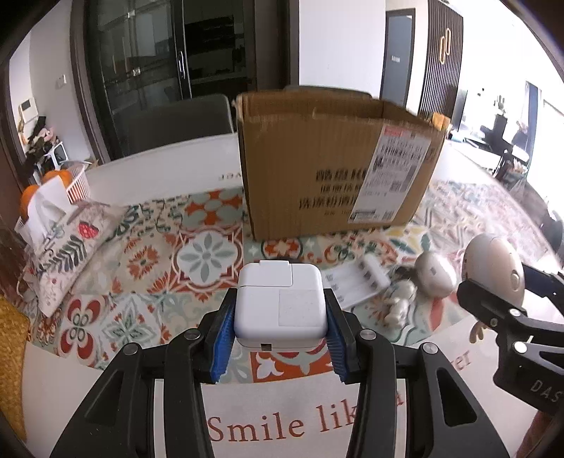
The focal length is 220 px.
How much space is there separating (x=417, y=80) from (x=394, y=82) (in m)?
1.135

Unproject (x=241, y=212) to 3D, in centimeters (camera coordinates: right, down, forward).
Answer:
(-5.6, -4.1, 31.5)

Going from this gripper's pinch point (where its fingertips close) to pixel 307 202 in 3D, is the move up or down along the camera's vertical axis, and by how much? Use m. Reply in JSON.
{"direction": "up", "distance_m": 0.075}

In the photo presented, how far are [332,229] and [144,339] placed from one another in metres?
0.261

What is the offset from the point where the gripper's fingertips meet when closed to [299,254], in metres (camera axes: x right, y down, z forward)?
(0.024, -0.017, 0.128)

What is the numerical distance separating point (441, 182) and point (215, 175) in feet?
1.661

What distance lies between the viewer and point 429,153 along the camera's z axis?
0.203 metres

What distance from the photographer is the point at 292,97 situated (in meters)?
0.270

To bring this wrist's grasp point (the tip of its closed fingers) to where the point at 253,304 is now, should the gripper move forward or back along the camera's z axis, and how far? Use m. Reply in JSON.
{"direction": "back", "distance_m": 0.030}

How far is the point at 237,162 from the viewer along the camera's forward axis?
430mm

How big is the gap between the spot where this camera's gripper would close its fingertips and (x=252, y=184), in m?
0.118

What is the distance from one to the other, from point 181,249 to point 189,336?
0.216m

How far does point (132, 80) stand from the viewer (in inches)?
37.09

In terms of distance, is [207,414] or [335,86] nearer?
[207,414]

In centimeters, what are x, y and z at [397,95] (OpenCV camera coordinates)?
(204.6, -251.0, 273.0)

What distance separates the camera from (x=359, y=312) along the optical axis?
0.205 metres

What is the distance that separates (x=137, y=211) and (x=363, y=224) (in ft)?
1.235

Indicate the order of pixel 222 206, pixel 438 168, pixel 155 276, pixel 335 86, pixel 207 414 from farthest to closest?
pixel 335 86 > pixel 438 168 > pixel 222 206 > pixel 155 276 > pixel 207 414

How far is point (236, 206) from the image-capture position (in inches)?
12.83

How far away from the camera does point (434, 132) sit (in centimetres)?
18.0

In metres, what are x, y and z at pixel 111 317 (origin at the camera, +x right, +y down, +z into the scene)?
(-0.205, 0.095, 0.192)

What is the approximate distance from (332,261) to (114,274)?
0.965 feet

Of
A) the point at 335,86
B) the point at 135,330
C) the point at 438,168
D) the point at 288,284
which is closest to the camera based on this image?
the point at 288,284

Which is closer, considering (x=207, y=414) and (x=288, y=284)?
(x=288, y=284)

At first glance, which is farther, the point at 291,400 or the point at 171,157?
the point at 171,157

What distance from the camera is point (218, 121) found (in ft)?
1.877

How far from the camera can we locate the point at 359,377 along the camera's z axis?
0.062 metres
